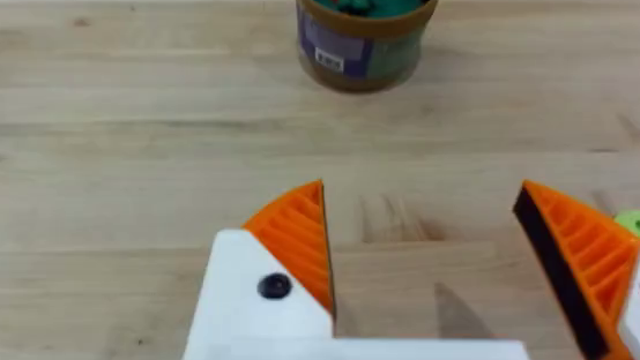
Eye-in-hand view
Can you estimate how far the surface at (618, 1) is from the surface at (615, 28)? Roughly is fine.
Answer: approximately 2 centimetres
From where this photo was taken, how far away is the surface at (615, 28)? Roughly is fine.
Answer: approximately 35 centimetres
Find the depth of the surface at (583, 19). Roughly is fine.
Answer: approximately 35 centimetres
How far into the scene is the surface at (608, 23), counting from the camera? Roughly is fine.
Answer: approximately 35 centimetres
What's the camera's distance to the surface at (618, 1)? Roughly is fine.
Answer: approximately 35 centimetres
